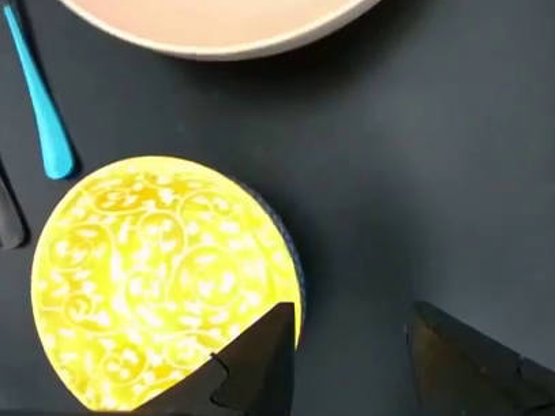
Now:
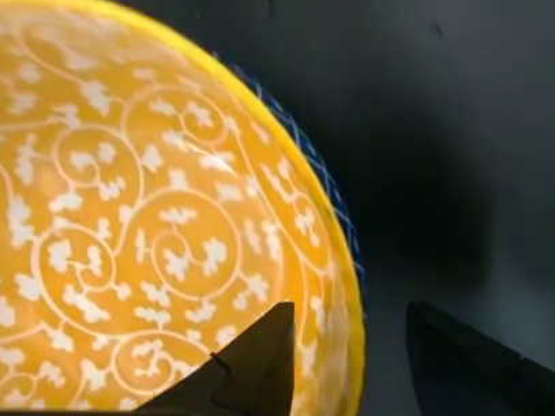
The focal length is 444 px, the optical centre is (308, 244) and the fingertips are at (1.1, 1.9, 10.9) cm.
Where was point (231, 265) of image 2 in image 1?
[237, 286]
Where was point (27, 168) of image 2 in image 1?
[125, 235]
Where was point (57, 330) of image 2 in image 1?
[133, 331]
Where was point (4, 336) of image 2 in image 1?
[105, 332]
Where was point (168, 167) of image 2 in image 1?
[201, 231]
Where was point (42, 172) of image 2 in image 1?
[132, 237]
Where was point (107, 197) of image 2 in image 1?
[165, 250]
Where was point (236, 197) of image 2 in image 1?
[239, 246]
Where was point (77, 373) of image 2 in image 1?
[144, 356]
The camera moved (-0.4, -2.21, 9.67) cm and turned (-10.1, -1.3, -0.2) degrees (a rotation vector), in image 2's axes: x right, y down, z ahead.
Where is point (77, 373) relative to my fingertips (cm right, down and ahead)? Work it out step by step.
Match in image 1: (144, 356)
Lens distortion: small
Without the rotation = (144, 356) rotated by (10.1, 1.3, 0.2) degrees = (159, 274)
Parallax in y = 274 - 373 = -99 px
Pixels from centre = 274 - 244 = 30 px
Depth = (focal length * move down - pixels from centre * move ahead) / parallax = (444 * (-2.21) - 30 * 9.67) / (-99) = (-981.24 - 290.1) / (-99) = -1271.34 / (-99) = 12.8 cm
Right of the camera = (x - centre x) * depth / focal length = (77 - 308) * 12.8 / 444 = -6.7 cm
Down from the camera = (y - centre y) * depth / focal length = (373 - 244) * 12.8 / 444 = 3.7 cm
Offset = (right, down, depth) - fingertips = (-6.7, 3.7, 12.8) - (1.1, 1.9, 10.9) = (-7.8, 1.8, 1.9) cm
Between the fingers? no
